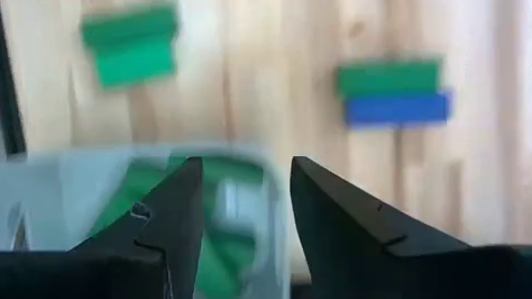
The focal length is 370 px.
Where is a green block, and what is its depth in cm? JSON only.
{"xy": [377, 78], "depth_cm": 27.0}
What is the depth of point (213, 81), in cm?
29.6
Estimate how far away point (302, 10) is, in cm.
28.2
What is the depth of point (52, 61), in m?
0.30
